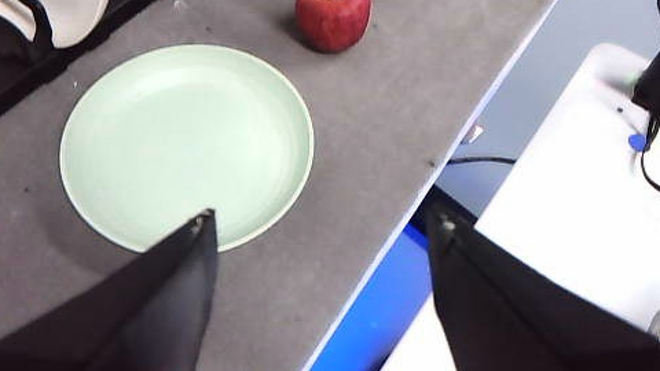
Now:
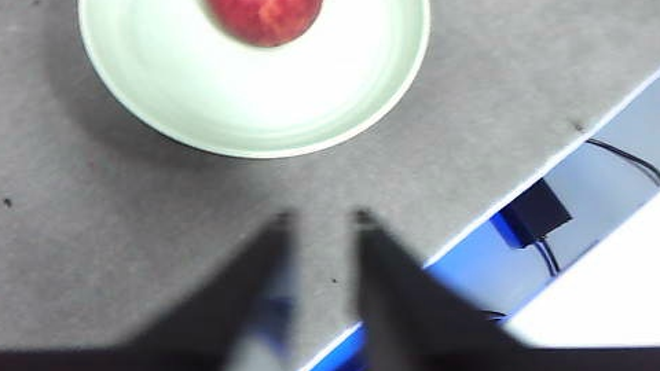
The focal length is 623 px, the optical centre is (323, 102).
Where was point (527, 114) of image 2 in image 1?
[396, 165]
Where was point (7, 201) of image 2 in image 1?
hidden
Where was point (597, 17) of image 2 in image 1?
[425, 84]
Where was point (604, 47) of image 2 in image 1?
[434, 104]
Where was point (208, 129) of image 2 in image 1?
hidden
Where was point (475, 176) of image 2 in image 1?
[373, 218]
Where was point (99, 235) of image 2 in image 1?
hidden
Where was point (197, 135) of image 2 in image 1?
hidden
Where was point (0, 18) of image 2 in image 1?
[3, 209]
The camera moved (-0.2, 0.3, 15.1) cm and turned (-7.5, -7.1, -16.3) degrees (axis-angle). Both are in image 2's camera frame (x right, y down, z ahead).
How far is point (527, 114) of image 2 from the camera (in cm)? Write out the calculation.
In image 1: (396, 165)
Lens distortion: small
With the camera's turn undone = (396, 165) rotated by (7.5, 7.1, 16.3) degrees = (465, 114)
Disparity in x = 465 - 527 = -62 px
Pixels from centre = 465 - 323 = 142 px
Depth = (focal length * move right - pixels from centre * move ahead) / disparity = (623 * (-0.2) - 142 * 15.1) / (-62) = (-124.6 - 2144.2) / (-62) = -2268.8 / (-62) = 36.6 cm
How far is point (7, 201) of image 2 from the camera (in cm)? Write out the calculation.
In image 1: hidden, so can't triangulate
Estimated depth ~ 32.1 cm
